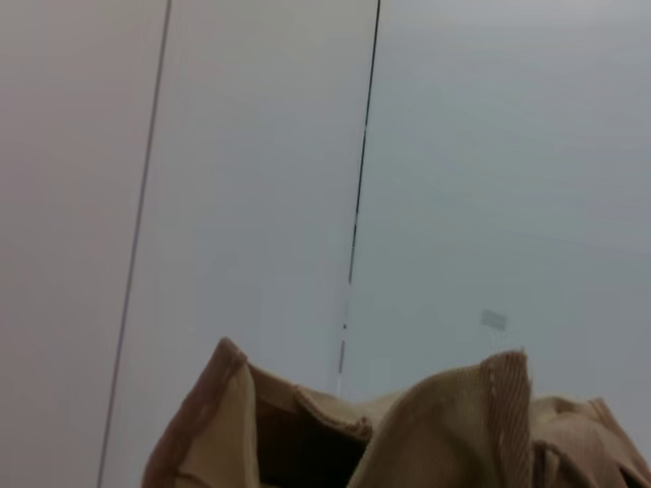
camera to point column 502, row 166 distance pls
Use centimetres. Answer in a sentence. Measured from the camera, point column 502, row 166 is 79.7 cm away.
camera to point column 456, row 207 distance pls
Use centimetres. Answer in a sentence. Measured from the camera, point column 456, row 207 is 81.2 cm away.
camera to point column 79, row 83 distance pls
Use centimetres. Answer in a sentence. Measured from the camera, point column 79, row 83 is 44.5 cm away.
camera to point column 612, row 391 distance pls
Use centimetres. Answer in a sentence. Measured from the camera, point column 612, row 391 is 70.2 cm away.
